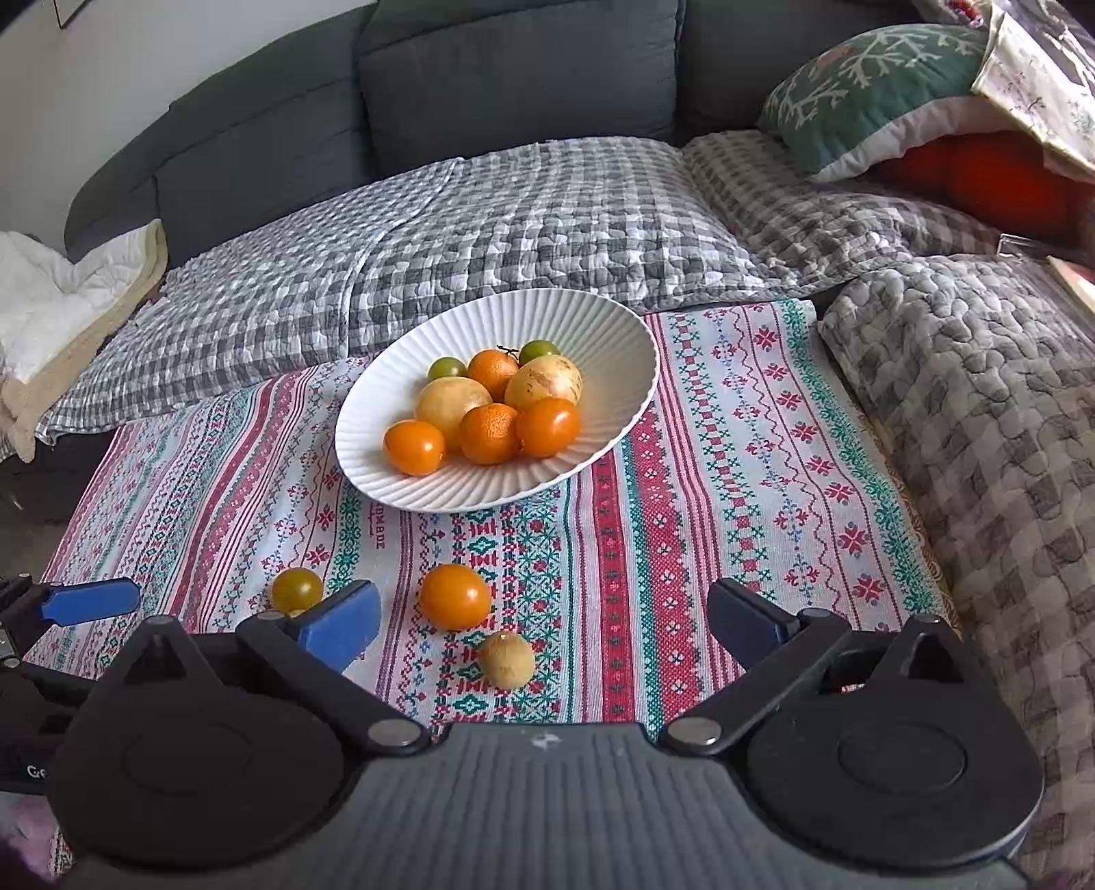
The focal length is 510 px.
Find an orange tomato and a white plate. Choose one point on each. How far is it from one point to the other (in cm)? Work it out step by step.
Orange tomato: at (454, 595), depth ~ 23.7 cm
White plate: at (410, 493), depth ~ 27.4 cm
Difference in the image plane ~ 5.6 cm
Depth difference = 27.4 - 23.7 = 3.7 cm
Total distance = sqrt(difference in the image plane**2 + depth difference**2) = sqrt(5.6**2 + 3.7**2) = 6.7 cm
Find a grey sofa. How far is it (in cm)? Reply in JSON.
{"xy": [478, 82], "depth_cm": 66.8}
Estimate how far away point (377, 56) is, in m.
0.683
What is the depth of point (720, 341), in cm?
33.4
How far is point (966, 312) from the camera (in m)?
0.228
